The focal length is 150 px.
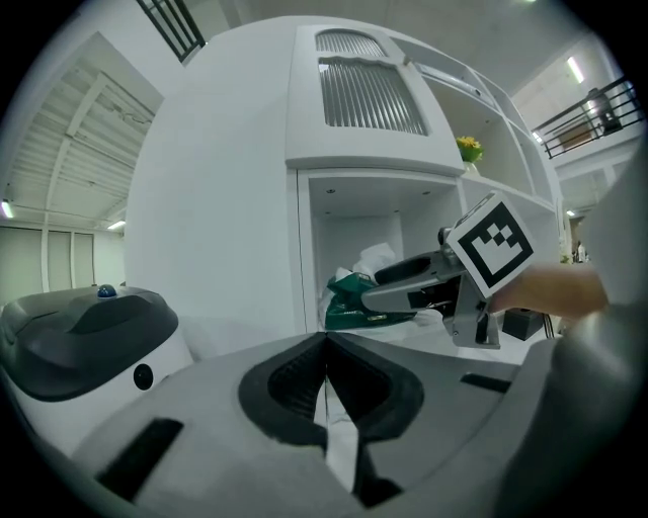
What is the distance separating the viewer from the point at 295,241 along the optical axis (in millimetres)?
200

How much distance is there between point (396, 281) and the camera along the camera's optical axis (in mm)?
170

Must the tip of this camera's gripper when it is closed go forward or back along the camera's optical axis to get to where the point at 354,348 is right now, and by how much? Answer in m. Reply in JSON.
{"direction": "back", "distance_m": 0.031}

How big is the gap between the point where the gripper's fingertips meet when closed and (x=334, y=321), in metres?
0.120

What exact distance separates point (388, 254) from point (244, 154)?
1.871 feet

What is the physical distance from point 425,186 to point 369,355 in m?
0.278

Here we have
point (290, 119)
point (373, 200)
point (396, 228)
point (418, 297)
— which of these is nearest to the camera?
point (418, 297)

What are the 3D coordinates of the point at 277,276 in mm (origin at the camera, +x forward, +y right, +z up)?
(449, -141, -56)

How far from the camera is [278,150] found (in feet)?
1.452

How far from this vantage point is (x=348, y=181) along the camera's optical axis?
0.214 metres

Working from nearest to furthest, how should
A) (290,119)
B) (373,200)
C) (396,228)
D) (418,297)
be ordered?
(418,297) → (290,119) → (373,200) → (396,228)

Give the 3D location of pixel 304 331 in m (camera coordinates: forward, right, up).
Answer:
(0.202, -0.028, -0.103)

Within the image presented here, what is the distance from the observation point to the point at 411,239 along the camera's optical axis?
1.232ft

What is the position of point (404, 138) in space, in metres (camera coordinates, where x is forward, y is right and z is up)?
(0.183, 0.123, 0.185)

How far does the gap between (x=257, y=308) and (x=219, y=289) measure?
0.504ft

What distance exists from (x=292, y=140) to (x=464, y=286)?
10.59 inches

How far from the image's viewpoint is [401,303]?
0.517 feet

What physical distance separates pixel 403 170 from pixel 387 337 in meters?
0.255

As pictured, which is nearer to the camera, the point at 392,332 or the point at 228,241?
the point at 392,332

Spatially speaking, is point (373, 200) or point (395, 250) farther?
point (395, 250)

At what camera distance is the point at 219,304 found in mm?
457

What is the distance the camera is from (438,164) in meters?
0.184

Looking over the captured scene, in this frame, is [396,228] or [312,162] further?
[396,228]

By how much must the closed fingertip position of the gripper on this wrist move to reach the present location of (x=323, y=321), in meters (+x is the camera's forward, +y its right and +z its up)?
(0.114, -0.010, -0.043)

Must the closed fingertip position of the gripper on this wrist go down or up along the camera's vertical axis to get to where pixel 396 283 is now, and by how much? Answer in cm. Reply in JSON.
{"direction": "up", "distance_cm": 2.4}

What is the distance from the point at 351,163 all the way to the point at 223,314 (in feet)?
1.882

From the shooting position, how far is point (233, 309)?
45.6cm
